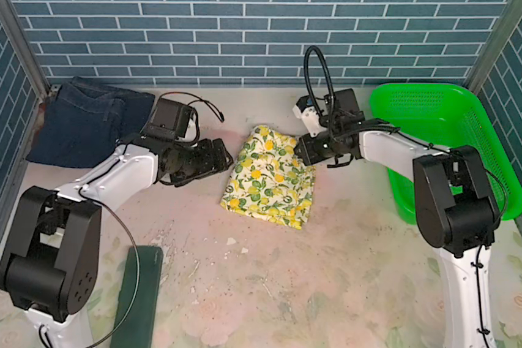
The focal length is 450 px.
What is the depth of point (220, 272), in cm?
91.0
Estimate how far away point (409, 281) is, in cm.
89.9
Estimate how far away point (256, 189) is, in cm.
101.1
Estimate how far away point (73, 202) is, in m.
0.525
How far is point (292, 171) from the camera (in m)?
1.050
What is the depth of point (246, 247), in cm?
94.4
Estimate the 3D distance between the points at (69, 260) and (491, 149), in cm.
91.2
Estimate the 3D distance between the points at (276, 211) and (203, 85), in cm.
48.0
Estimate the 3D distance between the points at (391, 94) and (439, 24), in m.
0.210
